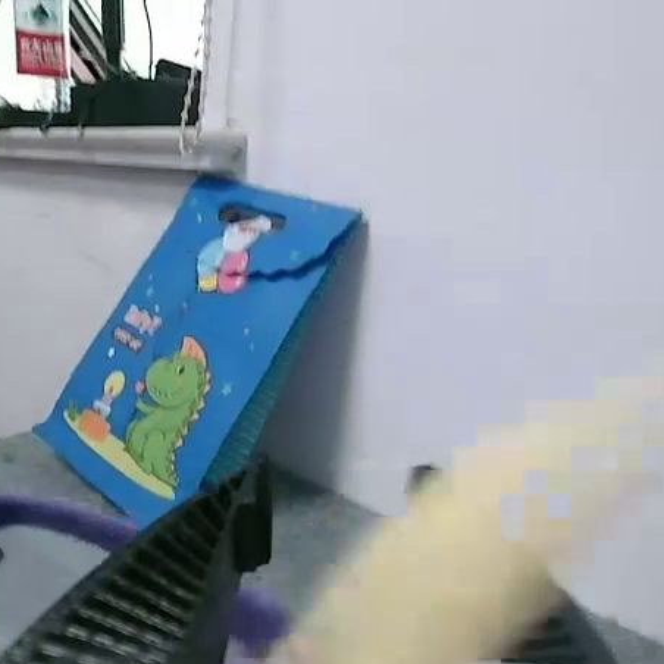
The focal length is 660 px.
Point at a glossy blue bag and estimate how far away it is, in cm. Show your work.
Location: (212, 367)
Endpoints: (106, 497), (299, 196)
Span in pixels = √((299 - 106)² + (497 - 196)²) = 358 px
True span ≈ 26.5 cm
Depth = focal length · true span / span in pixels = 660 · 26.5 / 358 = 48.9 cm
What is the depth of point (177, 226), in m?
0.58
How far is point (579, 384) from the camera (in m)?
0.40
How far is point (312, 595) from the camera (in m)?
0.40
